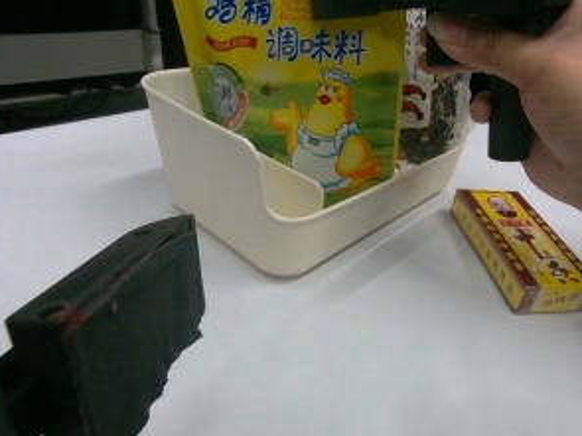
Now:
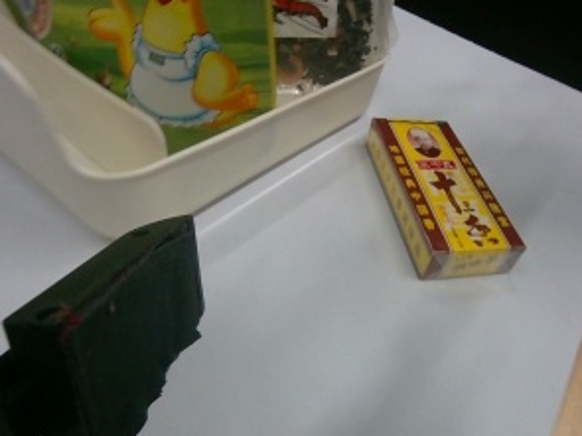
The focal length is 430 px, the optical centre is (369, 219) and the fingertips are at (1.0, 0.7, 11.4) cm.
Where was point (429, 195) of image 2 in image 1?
[514, 245]
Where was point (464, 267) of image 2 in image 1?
[551, 302]
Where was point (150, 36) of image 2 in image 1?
[311, 126]
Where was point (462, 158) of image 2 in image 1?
[536, 219]
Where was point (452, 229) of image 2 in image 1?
[538, 270]
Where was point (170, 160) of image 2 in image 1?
[326, 211]
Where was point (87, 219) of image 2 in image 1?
[255, 260]
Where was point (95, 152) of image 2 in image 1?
[275, 204]
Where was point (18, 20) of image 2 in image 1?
[216, 120]
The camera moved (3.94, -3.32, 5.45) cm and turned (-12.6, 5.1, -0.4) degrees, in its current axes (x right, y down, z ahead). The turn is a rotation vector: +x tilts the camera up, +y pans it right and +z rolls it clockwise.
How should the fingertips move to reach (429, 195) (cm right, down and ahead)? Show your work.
Same point in image 1: (514, 245)
Lens distortion: small
Corrected for the turn = (514, 245) rotated by (12.6, -5.1, 0.4) degrees = (474, 151)
Disparity in x = 474 - 429 = 45 px
Pixels from centre = 474 - 369 = 105 px
Depth = (focal length * move right - pixels from centre * move ahead) / disparity = (430 * 3.94 - 105 * 5.45) / 45 = (1694.2 - 572.25) / 45 = 1121.95 / 45 = 24.9 cm
Right of the camera = (x - centre x) * depth / focal length = (429 - 369) * 24.9 / 430 = 3.5 cm
Down from the camera = (y - centre y) * depth / focal length = (195 - 219) * 24.9 / 430 = -1.4 cm
From the fingertips = (right, down, depth) - fingertips = (3.5, -1.4, 24.9) - (1.0, 0.7, 11.4) = (2.5, -2.1, 13.5) cm
Between the fingers? no
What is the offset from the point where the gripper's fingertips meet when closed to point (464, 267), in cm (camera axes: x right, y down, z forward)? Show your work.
Same point in image 1: (551, 302)
Lens distortion: small
Corrected for the turn = (551, 302) rotated by (12.6, -5.1, 0.4) degrees = (504, 206)
Disparity in y = 206 - 267 = -61 px
Pixels from centre = 206 - 219 = -13 px
Depth = (focal length * move down - pixels from centre * move ahead) / disparity = (430 * (-3.32) - (-13) * 5.45) / (-61) = (-1427.6 - (-70.85)) / (-61) = -1356.75 / (-61) = 22.2 cm
Right of the camera = (x - centre x) * depth / focal length = (464 - 369) * 22.2 / 430 = 4.9 cm
Down from the camera = (y - centre y) * depth / focal length = (267 - 219) * 22.2 / 430 = 2.5 cm
From the fingertips = (right, down, depth) - fingertips = (4.9, 2.5, 22.2) - (1.0, 0.7, 11.4) = (3.9, 1.8, 10.8) cm
Between the fingers? no
